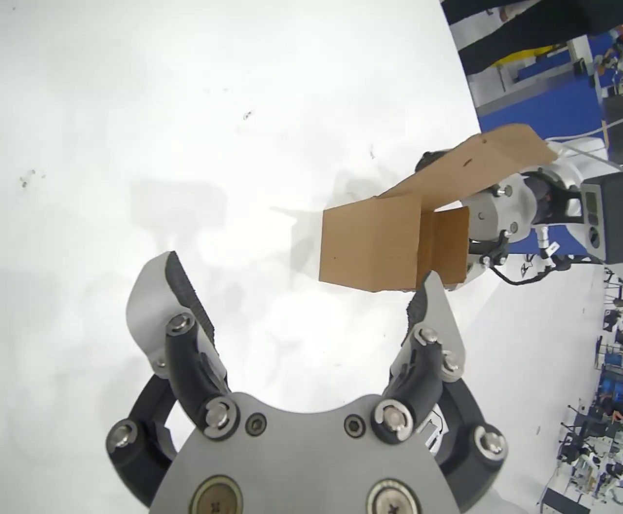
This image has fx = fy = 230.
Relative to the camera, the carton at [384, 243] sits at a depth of 20 cm.
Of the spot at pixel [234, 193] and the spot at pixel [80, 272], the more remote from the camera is the spot at pixel [234, 193].
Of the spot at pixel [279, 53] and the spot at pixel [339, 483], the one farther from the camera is the spot at pixel [279, 53].
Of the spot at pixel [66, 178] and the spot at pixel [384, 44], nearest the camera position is the spot at pixel [66, 178].
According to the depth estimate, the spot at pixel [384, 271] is 19 cm from the camera.
